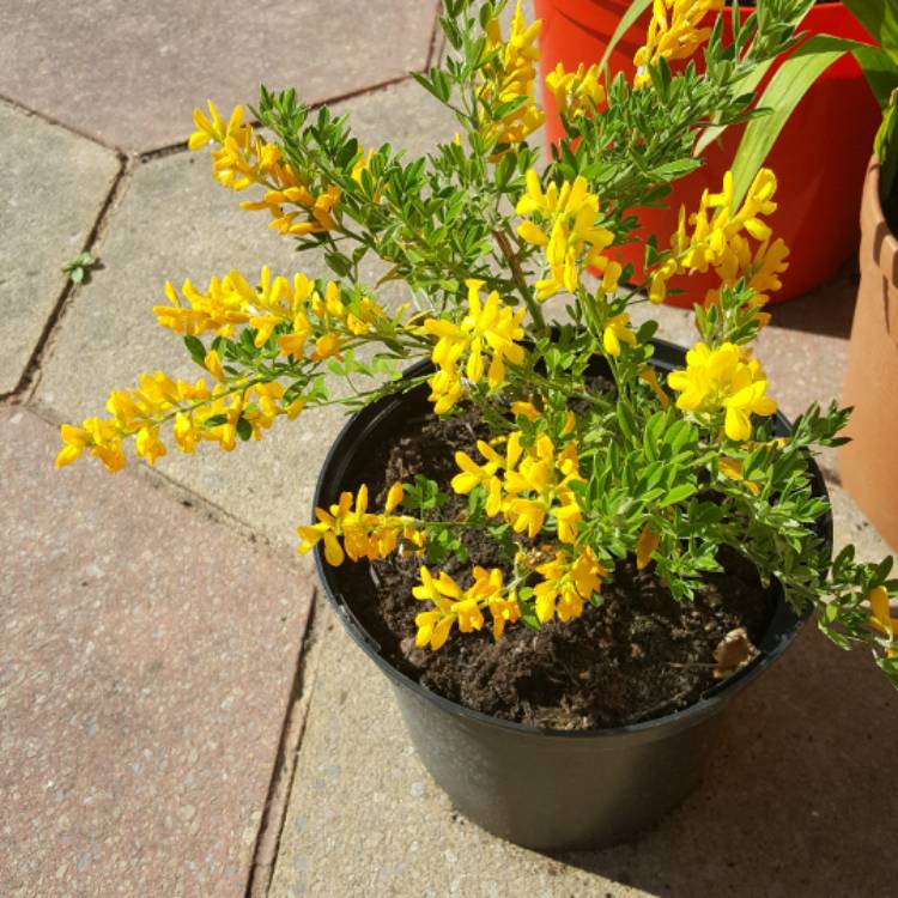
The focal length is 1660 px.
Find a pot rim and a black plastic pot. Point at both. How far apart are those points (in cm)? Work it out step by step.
Pot rim: at (608, 733), depth ≈ 67.8 cm
Black plastic pot: at (531, 757), depth ≈ 71.7 cm
Offset in the image plane ≈ 3.4 cm
Depth offset = 71.7 - 67.8 = 3.9 cm
Total distance = sqrt(offset in the image plane^2 + depth offset^2) = sqrt(3.4^2 + 3.9^2) = 5.2 cm
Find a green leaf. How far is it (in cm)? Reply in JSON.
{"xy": [783, 104], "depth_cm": 77.8}
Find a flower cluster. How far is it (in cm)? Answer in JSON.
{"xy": [181, 414], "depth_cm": 62.4}
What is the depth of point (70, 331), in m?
1.085
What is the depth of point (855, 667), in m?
0.870
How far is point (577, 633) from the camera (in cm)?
74.1
